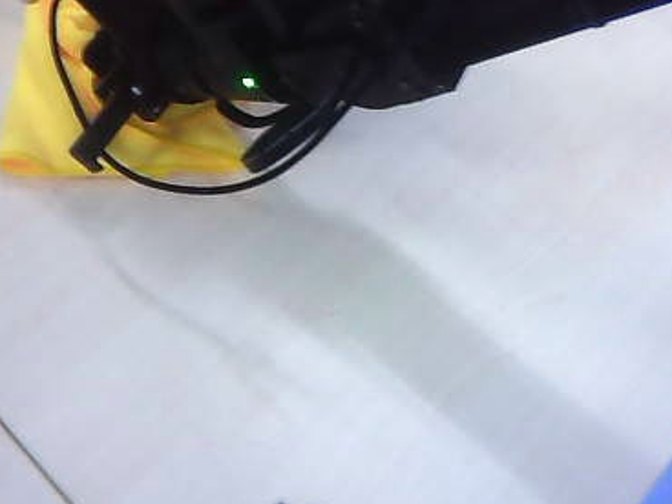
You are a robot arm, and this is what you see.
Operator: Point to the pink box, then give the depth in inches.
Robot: I can't spot any pink box.
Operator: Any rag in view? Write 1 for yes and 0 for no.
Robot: 1
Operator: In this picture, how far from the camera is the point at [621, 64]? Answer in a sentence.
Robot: It's 23.3 inches away.
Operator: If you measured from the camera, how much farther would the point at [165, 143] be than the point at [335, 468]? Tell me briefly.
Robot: 3.1 inches.
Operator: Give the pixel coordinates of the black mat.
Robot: I'd need a view that shows the black mat, and this one doesn't.
